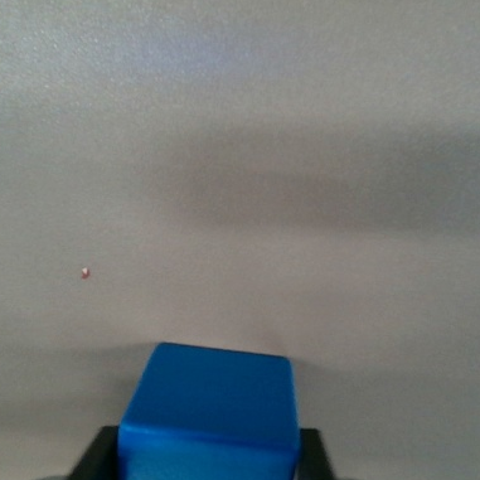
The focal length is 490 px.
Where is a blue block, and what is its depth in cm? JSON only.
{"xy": [207, 475], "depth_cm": 13.3}
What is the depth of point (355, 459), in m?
0.19
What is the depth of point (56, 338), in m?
0.18
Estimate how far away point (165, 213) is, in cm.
16.1
